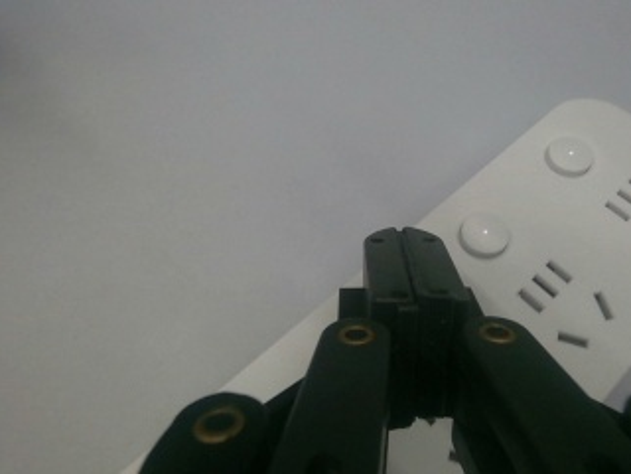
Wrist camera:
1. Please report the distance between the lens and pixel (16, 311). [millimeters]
164 mm
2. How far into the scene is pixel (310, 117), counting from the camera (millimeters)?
192 mm
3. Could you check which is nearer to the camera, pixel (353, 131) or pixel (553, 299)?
pixel (553, 299)
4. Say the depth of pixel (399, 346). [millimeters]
75 mm
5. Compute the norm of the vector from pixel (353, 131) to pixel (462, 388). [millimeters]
136 mm
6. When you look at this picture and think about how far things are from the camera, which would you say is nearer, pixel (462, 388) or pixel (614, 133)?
pixel (462, 388)
